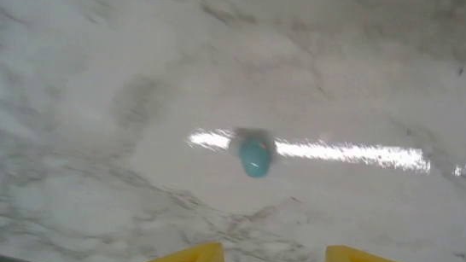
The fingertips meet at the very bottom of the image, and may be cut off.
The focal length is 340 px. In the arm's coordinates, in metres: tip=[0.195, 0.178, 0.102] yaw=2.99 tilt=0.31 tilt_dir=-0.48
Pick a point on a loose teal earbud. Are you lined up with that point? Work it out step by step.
Loose teal earbud: pixel (253, 155)
Spot straight below the gripper: (327, 138)
Offset right in the picture ≈ -0.039 m
Offset up in the picture ≈ -0.012 m
Picture right, in the arm's axes = (cos(yaw), sin(yaw)) = (cos(2.99), sin(2.99)) = (-0.989, 0.151)
Picture up, in the arm's axes = (-sin(yaw), cos(yaw)) = (-0.151, -0.989)
Move = offset right * picture right + offset up * picture up = -0.039 * (-0.989, 0.151) + (-0.012) * (-0.151, -0.989) = (0.040, 0.006) m
Target = tip + move = (0.195, 0.178) + (0.040, 0.006) = (0.235, 0.184) m
Distance to move = sqrt(0.040^2 + 0.006^2) = 0.040 m
Lined up (within 0.02 m)? 0.040 >= 0.02, so no
